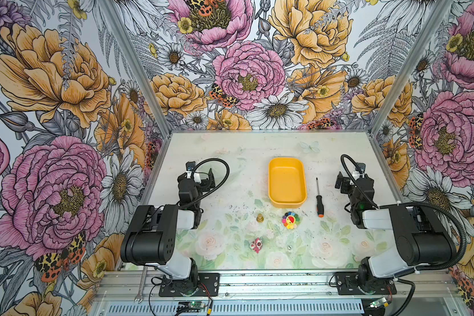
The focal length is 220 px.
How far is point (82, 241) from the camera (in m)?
0.682
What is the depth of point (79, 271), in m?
0.672
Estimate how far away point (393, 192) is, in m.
1.009
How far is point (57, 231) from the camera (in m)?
0.601
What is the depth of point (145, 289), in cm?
75.5
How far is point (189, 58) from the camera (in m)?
0.950
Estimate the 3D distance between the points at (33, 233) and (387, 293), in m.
1.049
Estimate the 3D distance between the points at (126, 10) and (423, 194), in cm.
138.0
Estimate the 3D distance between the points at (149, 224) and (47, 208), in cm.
29.7
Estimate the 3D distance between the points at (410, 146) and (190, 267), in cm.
102.0
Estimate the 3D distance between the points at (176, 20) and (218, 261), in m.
0.931
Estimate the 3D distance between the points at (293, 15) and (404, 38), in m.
0.476
